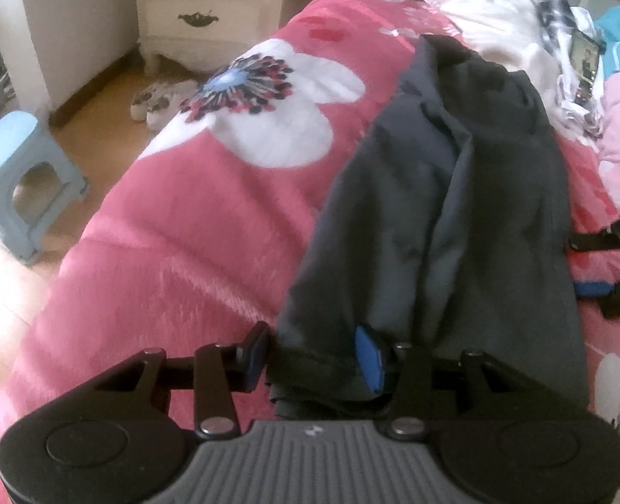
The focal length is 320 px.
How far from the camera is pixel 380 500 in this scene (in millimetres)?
40

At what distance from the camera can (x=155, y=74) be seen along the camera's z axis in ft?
3.354

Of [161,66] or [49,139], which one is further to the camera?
[161,66]

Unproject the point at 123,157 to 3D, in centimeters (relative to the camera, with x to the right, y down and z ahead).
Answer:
(-56.1, -28.4, 82.5)

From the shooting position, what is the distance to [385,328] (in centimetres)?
15.4

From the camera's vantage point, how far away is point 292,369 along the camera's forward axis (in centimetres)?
14.3

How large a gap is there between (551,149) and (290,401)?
38.6 cm

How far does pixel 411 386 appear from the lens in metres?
0.075

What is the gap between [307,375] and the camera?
0.468 feet

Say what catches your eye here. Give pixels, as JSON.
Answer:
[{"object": "dark garment", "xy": [461, 202]}]

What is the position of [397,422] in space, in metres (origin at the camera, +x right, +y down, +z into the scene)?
(0.019, 0.036, 0.060)

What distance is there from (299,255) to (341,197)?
1.70 inches

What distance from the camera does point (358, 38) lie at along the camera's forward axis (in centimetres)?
36.2

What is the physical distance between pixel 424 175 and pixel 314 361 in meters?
0.140

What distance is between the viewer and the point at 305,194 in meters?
0.204

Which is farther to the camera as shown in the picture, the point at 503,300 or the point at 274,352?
the point at 503,300

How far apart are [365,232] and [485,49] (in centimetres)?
48.2

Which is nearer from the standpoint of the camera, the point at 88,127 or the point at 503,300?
the point at 503,300
